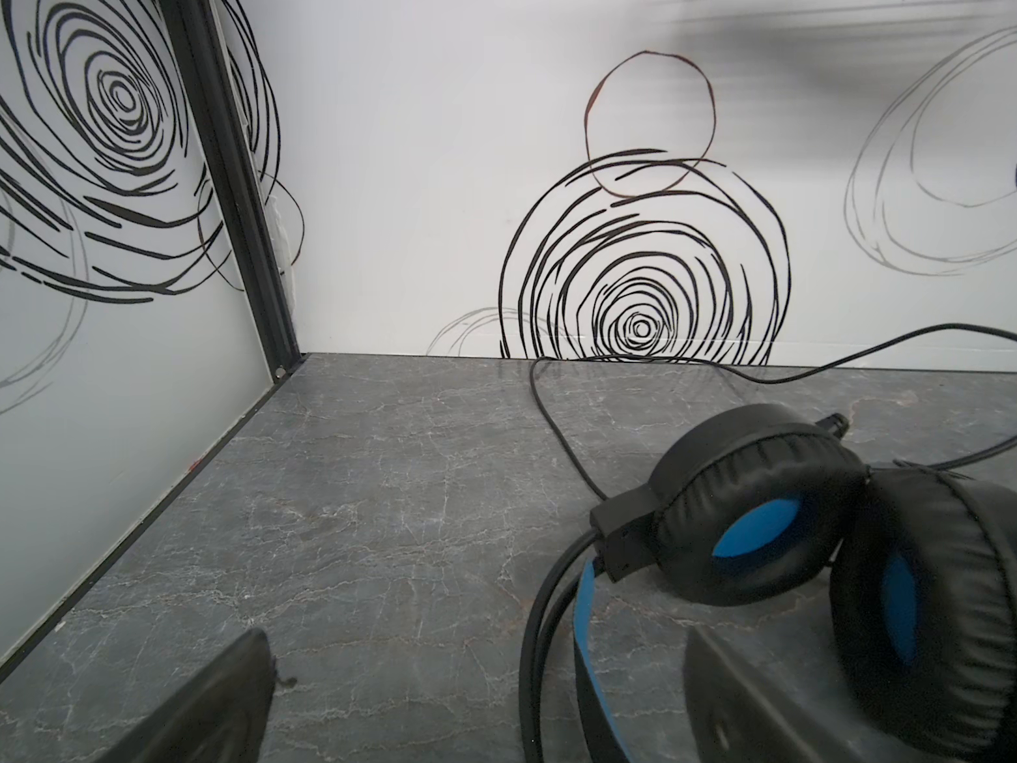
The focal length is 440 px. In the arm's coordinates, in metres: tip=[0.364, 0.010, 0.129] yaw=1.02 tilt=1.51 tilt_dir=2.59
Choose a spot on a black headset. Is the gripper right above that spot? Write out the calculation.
Black headset: pixel (968, 593)
Spot straight below the gripper: below the image
Error right in the image ~ 0.165 m
Error up in the image ~ 0.037 m
Image right, in the arm's axes = (cos(yaw), sin(yaw)) = (cos(1.02), sin(1.02)) = (0.523, 0.852)
Image up, in the arm's axes = (-sin(yaw), cos(yaw)) = (-0.852, 0.523)
Move = error right * image right + error up * image up = 0.165 * (0.523, 0.852) + 0.037 * (-0.852, 0.523) = (0.055, 0.160) m
Target = tip + move = (0.364, 0.010) + (0.055, 0.160) = (0.419, 0.170) m
Length of the move = sqrt(0.055**2 + 0.160**2) = 0.169 m
Lined up (within 0.02 m)? 0.169 >= 0.02, so no
